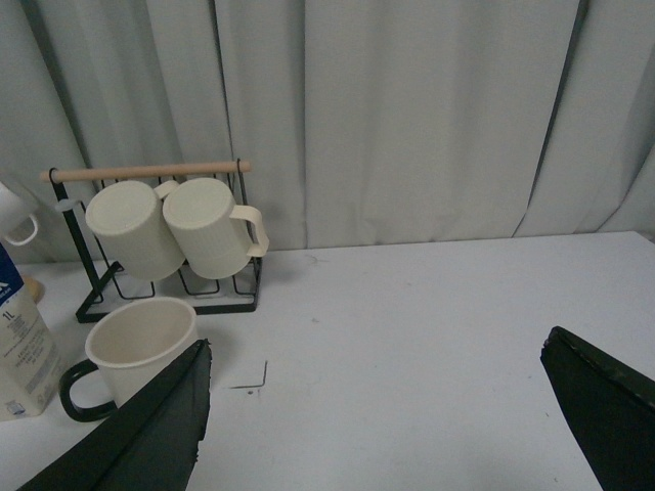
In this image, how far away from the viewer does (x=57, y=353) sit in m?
0.42

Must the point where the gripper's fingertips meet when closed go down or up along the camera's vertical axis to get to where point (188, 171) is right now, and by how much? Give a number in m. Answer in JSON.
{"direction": "up", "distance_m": 0.118}

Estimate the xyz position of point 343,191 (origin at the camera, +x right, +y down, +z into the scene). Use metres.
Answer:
(0.022, -0.084, 0.582)

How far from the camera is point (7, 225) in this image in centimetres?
46.8

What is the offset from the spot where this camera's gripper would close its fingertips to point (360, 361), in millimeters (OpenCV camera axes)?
(28, 99, 345)

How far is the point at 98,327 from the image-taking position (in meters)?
0.37

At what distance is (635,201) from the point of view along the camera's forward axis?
633 mm

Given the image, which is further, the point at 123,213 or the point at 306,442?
the point at 123,213

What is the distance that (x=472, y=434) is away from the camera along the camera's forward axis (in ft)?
1.20

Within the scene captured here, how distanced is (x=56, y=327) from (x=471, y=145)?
1.945 feet

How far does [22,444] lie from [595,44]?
0.74m

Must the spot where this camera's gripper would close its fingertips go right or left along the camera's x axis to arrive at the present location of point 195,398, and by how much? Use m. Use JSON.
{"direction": "left", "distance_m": 0.038}

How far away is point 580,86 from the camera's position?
51.2 centimetres

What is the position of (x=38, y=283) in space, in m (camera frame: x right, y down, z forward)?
(-0.413, 0.048, 0.576)

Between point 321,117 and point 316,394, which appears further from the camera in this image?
point 321,117

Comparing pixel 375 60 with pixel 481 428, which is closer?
pixel 481 428

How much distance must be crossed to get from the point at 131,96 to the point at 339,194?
11.56 inches

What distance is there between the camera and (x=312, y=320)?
0.51 meters

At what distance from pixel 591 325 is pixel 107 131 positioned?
2.150 feet

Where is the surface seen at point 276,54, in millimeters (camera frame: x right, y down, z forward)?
(-60, -228, 473)

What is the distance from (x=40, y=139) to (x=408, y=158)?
1.588 ft

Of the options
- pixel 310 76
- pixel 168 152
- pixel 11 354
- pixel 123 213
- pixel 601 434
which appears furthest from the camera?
pixel 168 152

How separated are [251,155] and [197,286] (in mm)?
190

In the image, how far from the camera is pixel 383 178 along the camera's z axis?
581 millimetres

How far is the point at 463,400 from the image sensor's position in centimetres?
39.8

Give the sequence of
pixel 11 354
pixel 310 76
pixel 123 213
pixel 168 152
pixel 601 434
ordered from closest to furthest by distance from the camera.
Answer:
pixel 601 434
pixel 11 354
pixel 123 213
pixel 310 76
pixel 168 152

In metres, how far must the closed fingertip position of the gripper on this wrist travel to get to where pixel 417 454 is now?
0.30
